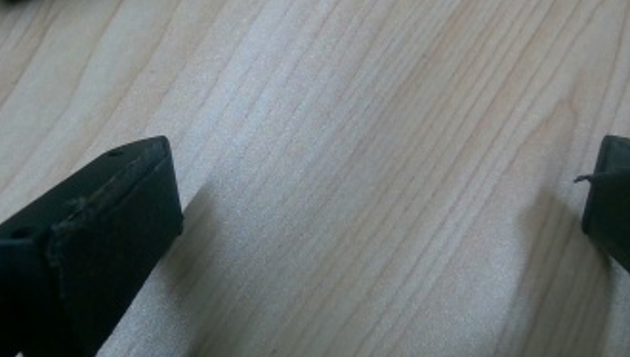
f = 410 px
the surface at <415, 178> observed depth: 9.9 cm
depth at the surface at <482, 136>: 10.2 cm
camera depth of the surface at <487, 134>: 10.2 cm
the surface at <405, 352> depth (from camera): 8.7 cm
